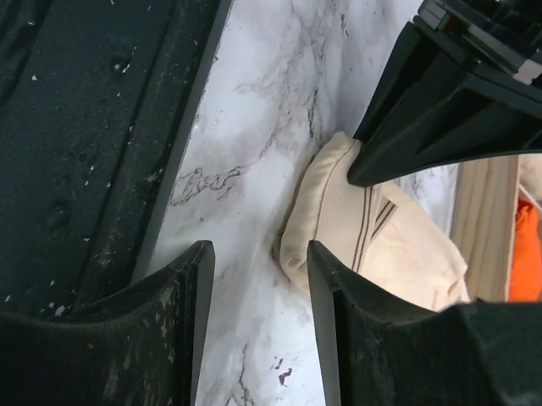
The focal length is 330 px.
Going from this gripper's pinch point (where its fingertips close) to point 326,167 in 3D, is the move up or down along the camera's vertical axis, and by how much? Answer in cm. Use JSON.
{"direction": "up", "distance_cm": 3.9}

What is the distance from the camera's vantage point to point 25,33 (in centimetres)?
11.4

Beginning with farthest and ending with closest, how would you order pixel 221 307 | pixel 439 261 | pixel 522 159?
pixel 522 159
pixel 439 261
pixel 221 307

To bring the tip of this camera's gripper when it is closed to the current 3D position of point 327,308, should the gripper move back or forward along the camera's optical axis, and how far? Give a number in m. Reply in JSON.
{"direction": "back", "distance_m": 0.055}

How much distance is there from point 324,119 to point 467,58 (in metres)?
0.091

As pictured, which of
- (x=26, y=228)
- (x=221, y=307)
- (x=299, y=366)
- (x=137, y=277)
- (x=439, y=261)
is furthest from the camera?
(x=439, y=261)

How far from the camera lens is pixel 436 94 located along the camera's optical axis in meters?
0.136

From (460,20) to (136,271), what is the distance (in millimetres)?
169

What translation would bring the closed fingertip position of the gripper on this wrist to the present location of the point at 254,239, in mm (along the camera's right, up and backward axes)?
(-4, 2, -23)

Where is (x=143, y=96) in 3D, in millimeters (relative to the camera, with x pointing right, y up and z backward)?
(-55, 46, -140)

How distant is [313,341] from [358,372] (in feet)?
0.470

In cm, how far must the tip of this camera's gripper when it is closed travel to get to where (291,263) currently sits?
2.9

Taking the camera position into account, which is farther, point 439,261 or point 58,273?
point 439,261

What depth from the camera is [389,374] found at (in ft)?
0.177

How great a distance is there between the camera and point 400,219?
0.220 metres

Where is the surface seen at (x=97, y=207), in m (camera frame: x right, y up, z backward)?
(-0.068, -0.001, -0.128)

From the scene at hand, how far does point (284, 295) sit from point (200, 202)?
0.239 ft

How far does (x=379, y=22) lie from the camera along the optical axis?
24.2cm

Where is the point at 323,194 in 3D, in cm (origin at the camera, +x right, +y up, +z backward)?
(2.6, 0.5, -17.2)

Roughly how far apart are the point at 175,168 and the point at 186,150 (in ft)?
0.033

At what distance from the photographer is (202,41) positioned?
0.157 m

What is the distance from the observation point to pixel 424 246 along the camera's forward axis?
236mm

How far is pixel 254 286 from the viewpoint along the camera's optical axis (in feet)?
0.566

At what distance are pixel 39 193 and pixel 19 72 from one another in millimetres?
42

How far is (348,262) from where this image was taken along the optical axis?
180mm

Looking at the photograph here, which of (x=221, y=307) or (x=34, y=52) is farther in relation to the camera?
(x=221, y=307)

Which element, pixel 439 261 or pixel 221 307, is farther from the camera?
pixel 439 261
